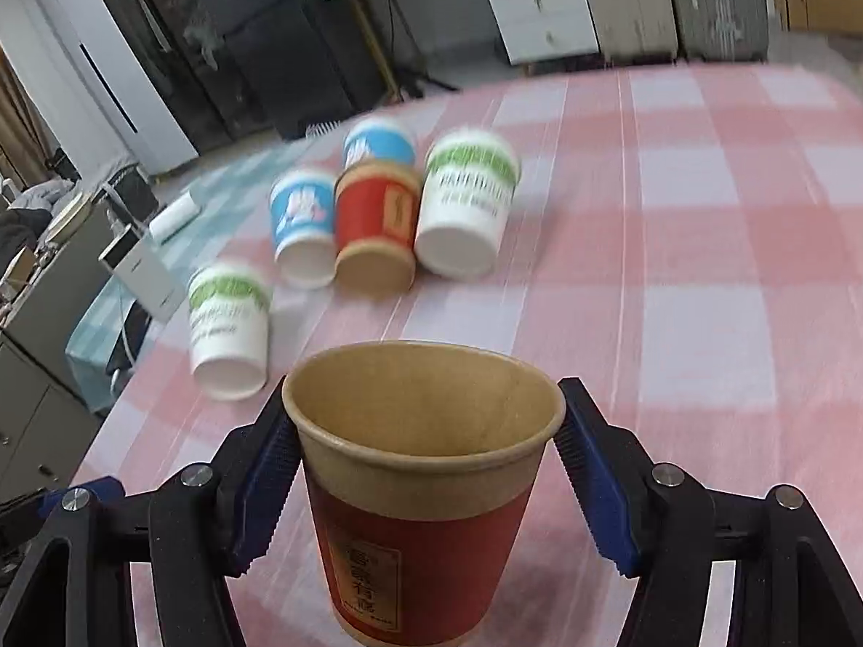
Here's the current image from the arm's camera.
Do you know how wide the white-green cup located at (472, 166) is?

58 mm

